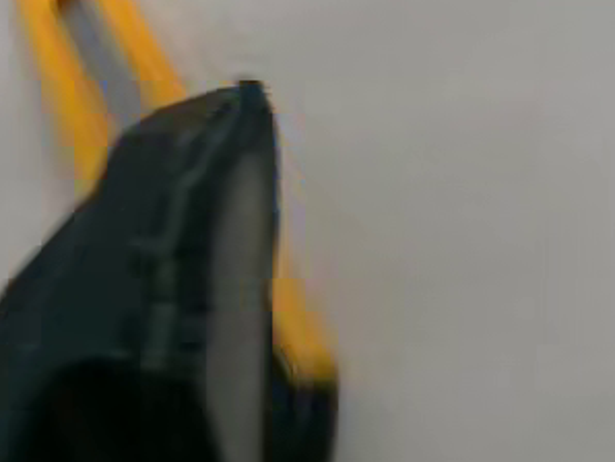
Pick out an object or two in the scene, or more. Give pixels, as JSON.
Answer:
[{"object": "yellow utility knife", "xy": [75, 46]}]

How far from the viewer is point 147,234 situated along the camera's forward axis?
6.4cm

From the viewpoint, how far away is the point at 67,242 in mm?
67

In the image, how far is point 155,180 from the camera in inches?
2.75

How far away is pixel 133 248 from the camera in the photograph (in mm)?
64

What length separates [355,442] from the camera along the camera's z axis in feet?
0.492

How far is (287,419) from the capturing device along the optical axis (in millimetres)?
153
